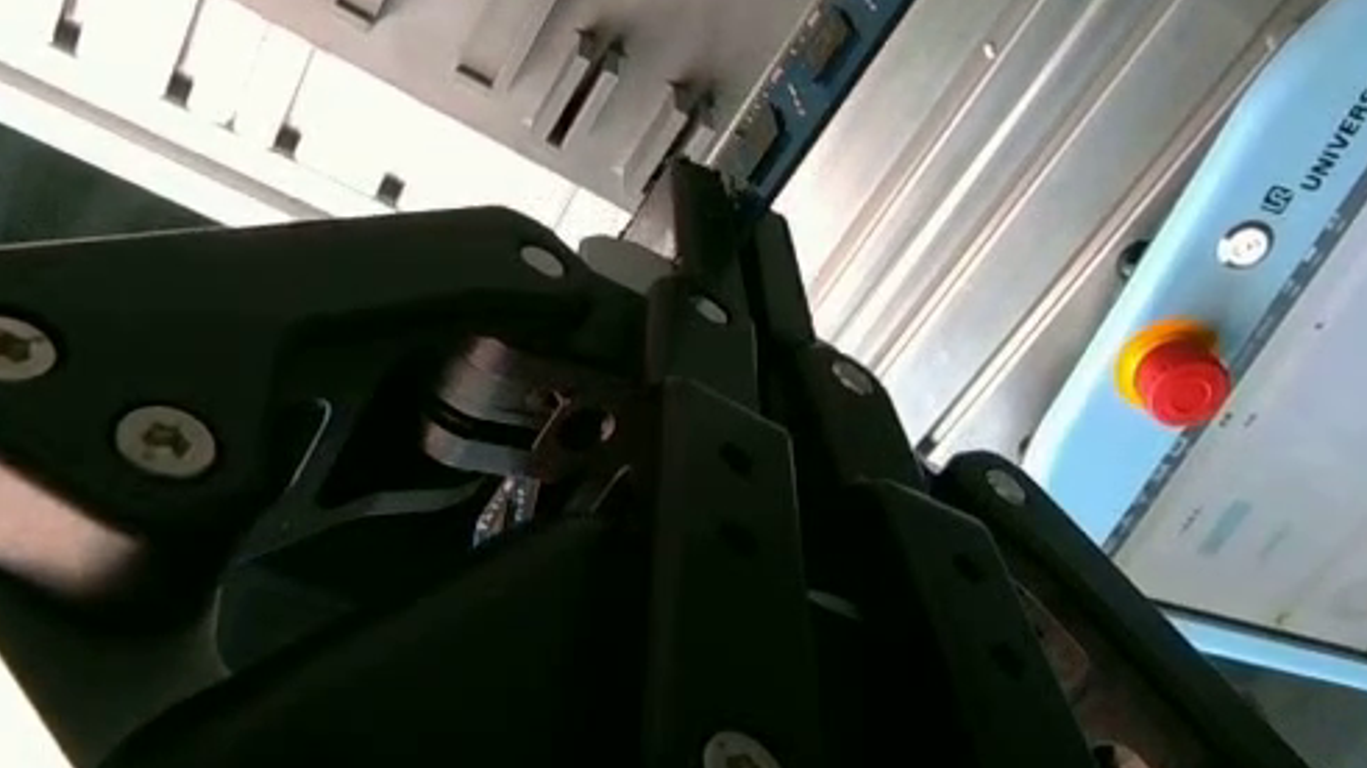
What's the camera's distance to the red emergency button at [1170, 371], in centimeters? 36.7cm.
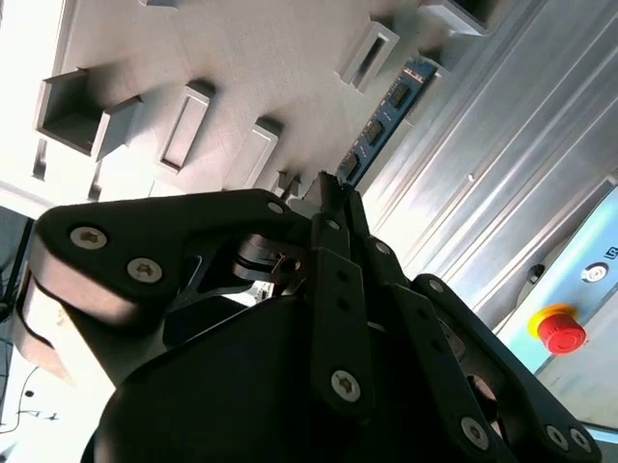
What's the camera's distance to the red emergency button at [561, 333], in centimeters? 26.8cm.
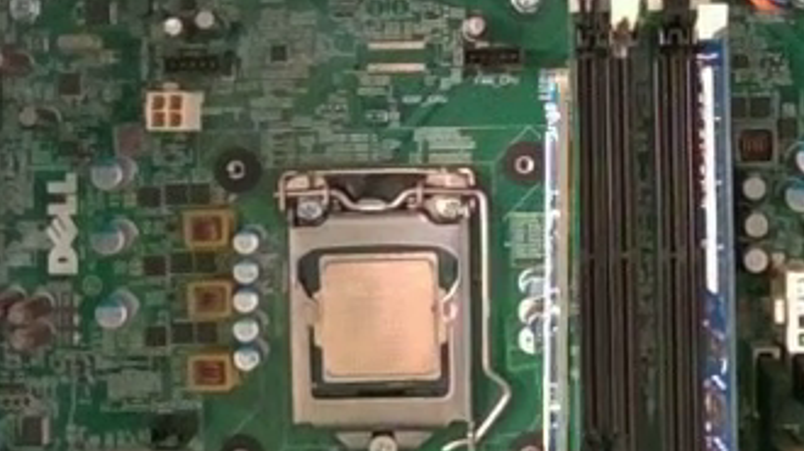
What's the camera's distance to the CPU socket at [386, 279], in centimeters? 24.8cm.
